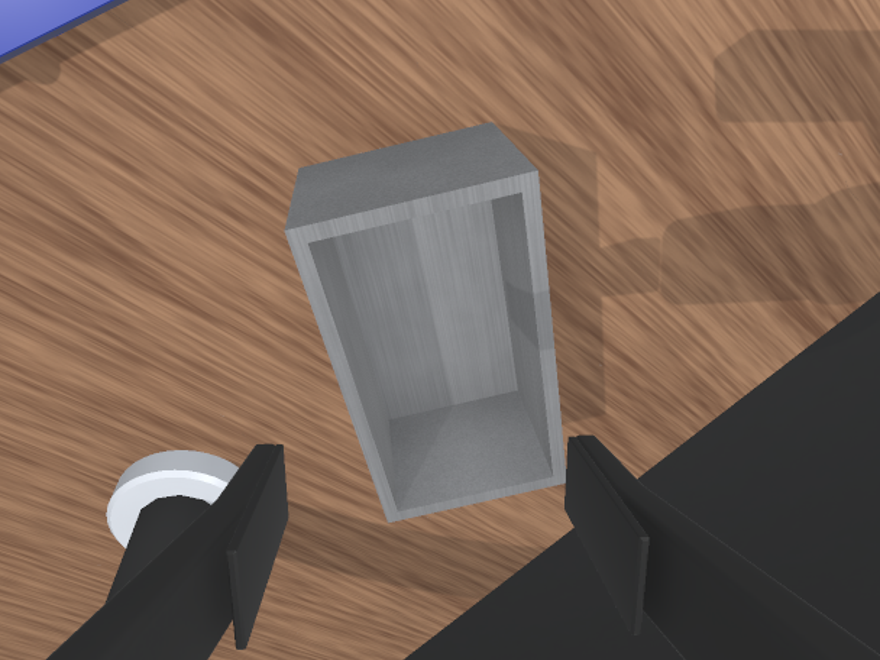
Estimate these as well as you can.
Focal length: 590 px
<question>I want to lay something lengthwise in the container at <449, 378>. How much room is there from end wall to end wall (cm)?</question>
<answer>15.0</answer>
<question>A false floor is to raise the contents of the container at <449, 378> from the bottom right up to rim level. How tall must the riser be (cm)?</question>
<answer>7.2</answer>
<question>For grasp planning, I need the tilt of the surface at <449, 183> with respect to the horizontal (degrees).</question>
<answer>90</answer>
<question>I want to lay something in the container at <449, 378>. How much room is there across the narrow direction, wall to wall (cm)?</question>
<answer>8.0</answer>
